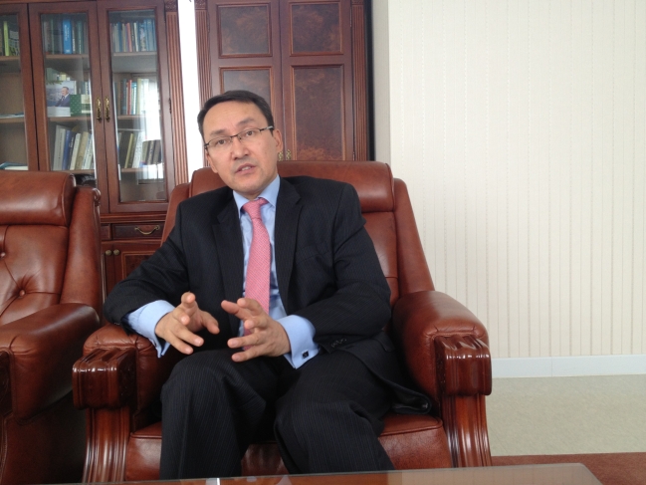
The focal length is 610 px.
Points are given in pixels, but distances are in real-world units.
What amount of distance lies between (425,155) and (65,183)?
1522 millimetres

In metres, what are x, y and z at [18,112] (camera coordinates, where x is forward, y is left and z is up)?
(3.56, 1.77, 0.76)

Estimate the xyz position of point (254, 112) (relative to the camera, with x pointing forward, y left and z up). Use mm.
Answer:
(1625, 183, 347)

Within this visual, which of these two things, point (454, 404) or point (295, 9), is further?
point (295, 9)

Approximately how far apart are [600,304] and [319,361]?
189 centimetres

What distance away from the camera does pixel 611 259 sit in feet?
9.03

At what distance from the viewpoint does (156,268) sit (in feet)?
5.16

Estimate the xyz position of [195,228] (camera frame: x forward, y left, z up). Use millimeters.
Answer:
(1574, 328, 36)

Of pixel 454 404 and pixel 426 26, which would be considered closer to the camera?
pixel 454 404

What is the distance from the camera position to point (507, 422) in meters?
2.27

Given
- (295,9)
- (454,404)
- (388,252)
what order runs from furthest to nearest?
(295,9) > (388,252) > (454,404)

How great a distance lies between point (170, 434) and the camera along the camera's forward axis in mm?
1131

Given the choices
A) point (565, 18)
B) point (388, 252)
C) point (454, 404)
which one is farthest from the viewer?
point (565, 18)

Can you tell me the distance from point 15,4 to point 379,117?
2124 millimetres

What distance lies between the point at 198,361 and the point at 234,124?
0.66m

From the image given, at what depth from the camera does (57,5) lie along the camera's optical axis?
3390 millimetres

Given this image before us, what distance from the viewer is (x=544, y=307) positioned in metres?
2.75

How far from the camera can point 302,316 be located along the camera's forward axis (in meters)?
1.35

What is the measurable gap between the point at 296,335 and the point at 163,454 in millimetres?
361

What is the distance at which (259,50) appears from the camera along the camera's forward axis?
3367mm

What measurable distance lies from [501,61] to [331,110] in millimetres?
1029

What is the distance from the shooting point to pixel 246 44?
336cm

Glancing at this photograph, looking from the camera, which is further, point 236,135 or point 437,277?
point 437,277
